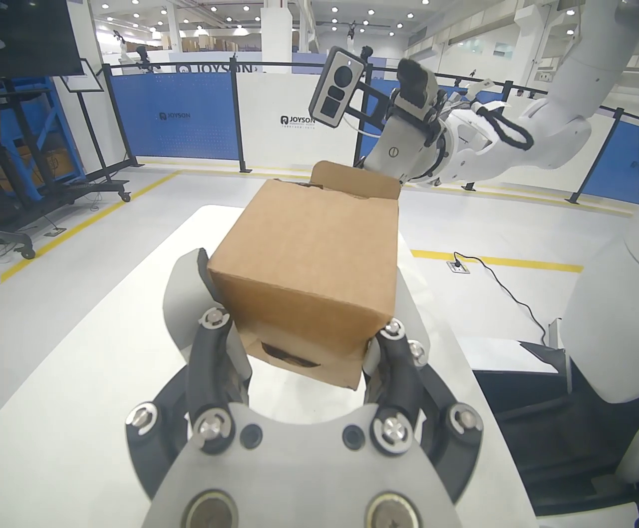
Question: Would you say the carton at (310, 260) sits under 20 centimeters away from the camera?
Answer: Yes

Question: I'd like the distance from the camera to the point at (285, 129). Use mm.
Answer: 2795

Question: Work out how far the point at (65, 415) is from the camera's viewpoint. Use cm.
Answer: 24.5

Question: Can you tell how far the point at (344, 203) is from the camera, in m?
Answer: 0.128

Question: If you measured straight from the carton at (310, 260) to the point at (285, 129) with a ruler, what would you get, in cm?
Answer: 316.9

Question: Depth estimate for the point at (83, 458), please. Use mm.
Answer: 216

